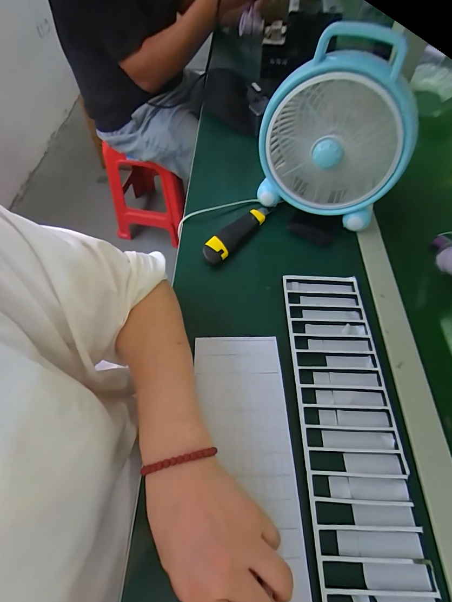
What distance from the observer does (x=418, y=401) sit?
0.403 metres

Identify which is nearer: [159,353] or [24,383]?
[24,383]

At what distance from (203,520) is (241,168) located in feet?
3.127

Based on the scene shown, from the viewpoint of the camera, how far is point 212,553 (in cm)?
22.4

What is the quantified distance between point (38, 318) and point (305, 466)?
301 mm

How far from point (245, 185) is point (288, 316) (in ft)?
2.574

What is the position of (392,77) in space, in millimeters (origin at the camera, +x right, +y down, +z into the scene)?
(192, -257, 364)

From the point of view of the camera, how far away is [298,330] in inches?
17.03

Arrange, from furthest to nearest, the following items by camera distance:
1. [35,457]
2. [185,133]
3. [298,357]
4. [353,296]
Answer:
[185,133]
[353,296]
[298,357]
[35,457]

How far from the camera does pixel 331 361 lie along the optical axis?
408 mm

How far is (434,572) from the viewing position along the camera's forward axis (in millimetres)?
294

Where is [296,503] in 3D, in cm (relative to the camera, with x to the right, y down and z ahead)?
(7.1, 20.5, 32.0)

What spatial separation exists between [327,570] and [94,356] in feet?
0.981

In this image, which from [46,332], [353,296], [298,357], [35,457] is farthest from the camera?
[353,296]

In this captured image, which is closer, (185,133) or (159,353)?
(159,353)

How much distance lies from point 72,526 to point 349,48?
57.3cm

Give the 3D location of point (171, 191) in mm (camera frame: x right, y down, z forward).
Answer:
(-218, -441, 1270)

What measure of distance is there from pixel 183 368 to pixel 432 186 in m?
1.239

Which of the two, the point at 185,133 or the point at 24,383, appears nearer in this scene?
the point at 24,383

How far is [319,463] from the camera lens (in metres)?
0.342

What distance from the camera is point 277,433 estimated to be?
354 mm

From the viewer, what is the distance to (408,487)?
333mm

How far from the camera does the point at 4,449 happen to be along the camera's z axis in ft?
0.640
